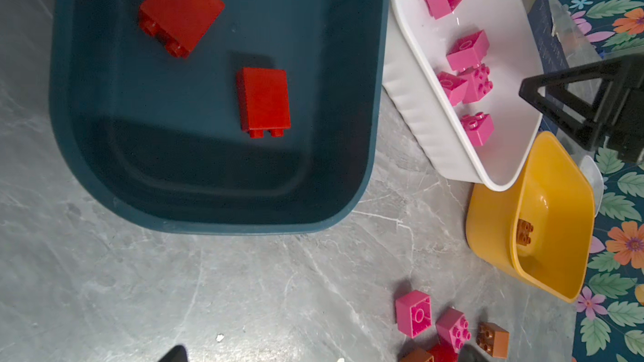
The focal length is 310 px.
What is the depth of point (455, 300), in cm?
37.9
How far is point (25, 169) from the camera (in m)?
0.158
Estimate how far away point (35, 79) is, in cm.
15.8
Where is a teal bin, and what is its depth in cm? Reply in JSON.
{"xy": [213, 177], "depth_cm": 20.7}
